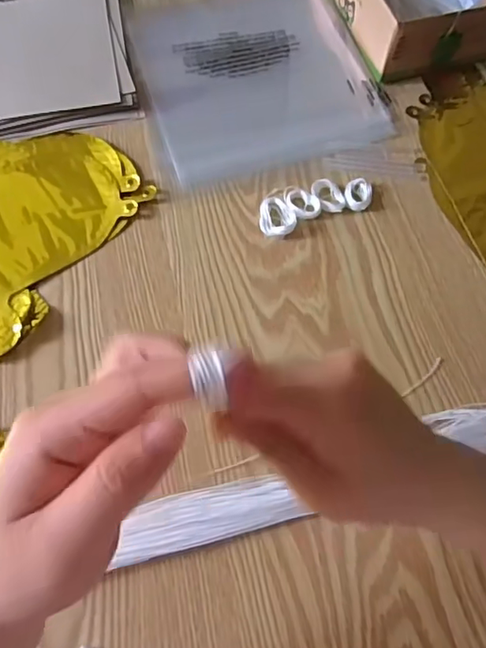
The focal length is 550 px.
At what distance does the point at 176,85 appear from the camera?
50.6 cm

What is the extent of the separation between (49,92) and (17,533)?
0.435 meters

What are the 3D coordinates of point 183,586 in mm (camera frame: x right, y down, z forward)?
(-35, 155, 360)

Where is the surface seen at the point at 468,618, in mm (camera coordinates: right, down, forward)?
(138, 175, 354)

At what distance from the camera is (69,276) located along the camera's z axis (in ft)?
1.427

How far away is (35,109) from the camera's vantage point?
49.4 centimetres

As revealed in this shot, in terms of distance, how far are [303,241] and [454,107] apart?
21.4 cm

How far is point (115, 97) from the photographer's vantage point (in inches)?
19.28

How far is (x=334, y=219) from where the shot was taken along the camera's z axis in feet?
1.488

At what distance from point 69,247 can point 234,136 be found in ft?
0.577

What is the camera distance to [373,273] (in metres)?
0.436

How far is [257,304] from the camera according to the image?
1.393 ft

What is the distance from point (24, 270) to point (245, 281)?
0.557 ft

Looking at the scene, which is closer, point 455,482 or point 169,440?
point 169,440

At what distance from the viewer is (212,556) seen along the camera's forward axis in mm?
365

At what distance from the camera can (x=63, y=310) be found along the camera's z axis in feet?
1.388

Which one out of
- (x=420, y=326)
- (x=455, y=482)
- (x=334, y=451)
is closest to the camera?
(x=334, y=451)

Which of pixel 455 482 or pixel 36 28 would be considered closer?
pixel 455 482

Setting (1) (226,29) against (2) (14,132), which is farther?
(1) (226,29)

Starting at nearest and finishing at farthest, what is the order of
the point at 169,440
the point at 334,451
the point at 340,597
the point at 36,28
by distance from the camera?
1. the point at 169,440
2. the point at 334,451
3. the point at 340,597
4. the point at 36,28

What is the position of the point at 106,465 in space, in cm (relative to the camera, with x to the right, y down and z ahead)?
(-4.2, 4.2, 18.1)

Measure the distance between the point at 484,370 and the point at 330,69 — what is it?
317 millimetres

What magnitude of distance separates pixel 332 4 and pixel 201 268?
1.119 ft
